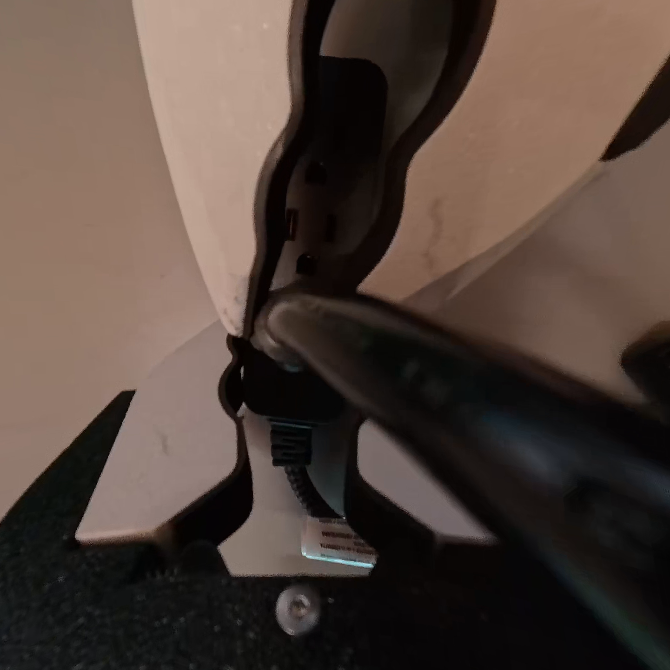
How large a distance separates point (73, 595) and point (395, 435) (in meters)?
0.05

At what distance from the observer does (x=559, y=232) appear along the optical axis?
0.496 feet

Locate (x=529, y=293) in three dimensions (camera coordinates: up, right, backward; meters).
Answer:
(0.015, 0.074, -0.154)

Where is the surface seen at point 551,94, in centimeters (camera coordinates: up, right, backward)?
(3.0, 2.7, -5.2)

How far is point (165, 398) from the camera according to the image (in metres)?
0.09

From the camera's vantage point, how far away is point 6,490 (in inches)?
6.32

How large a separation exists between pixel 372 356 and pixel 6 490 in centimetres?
21.3

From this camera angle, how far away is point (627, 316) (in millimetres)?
156

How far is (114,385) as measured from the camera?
0.510 feet

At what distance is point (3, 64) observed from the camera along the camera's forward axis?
0.449ft

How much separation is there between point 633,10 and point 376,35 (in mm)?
116

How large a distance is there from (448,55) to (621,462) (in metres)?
0.06

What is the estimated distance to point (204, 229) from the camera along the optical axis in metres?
0.06

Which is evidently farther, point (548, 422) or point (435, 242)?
point (435, 242)

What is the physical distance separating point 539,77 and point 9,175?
0.18 m

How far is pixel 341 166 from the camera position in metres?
0.13

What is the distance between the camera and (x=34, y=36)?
0.14 meters

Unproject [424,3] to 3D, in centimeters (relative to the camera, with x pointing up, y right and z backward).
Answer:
(11.4, 3.0, -13.9)

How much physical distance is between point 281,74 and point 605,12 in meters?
0.04
